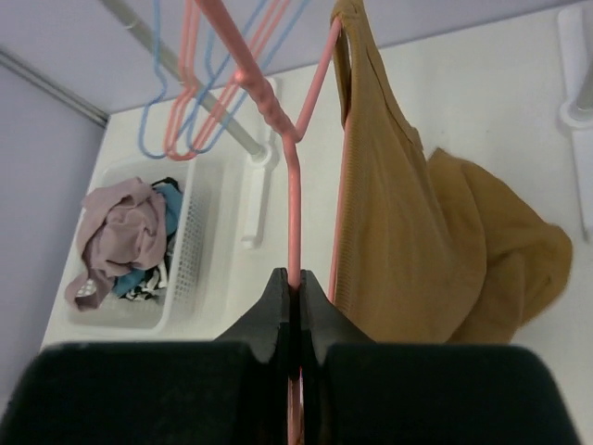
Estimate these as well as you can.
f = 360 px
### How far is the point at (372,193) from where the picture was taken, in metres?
Maybe 0.198 m.

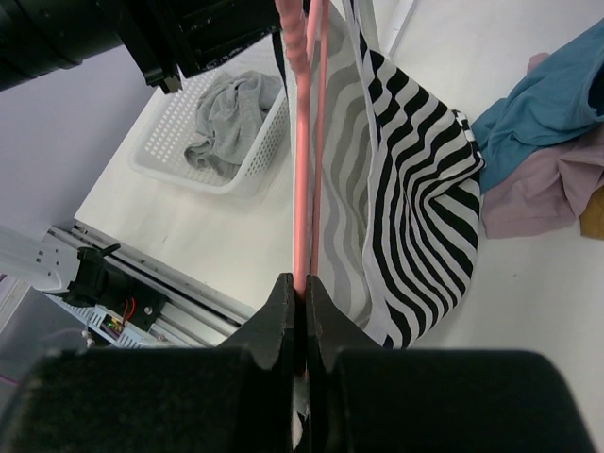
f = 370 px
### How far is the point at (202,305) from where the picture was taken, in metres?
Maybe 0.630 m.

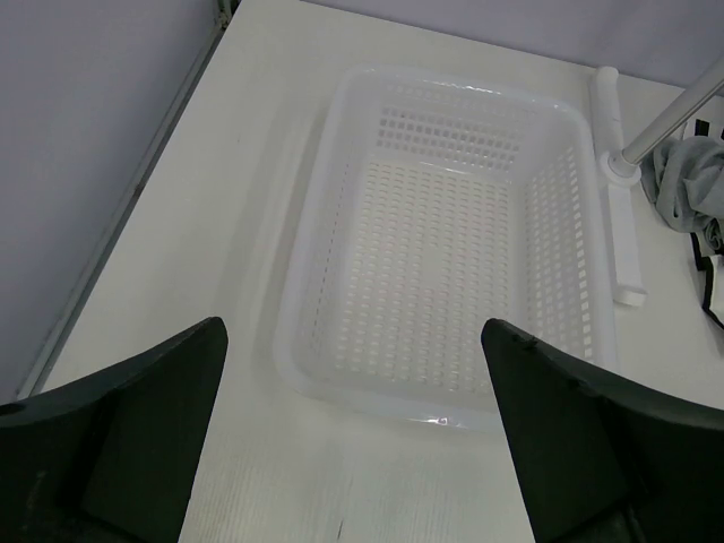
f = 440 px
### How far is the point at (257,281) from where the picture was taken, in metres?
Maybe 0.450 m.

